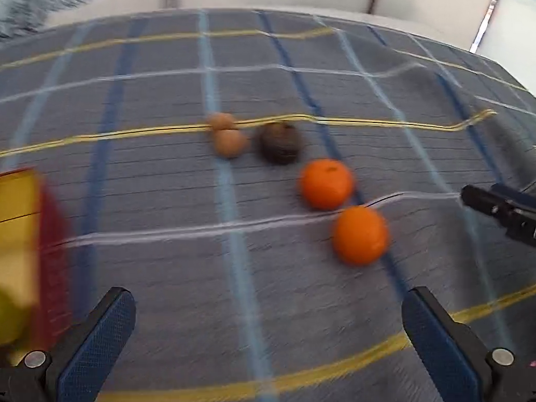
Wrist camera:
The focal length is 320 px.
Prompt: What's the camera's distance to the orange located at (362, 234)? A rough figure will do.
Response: 19 cm.

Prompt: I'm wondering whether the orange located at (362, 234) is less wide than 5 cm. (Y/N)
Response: Y.

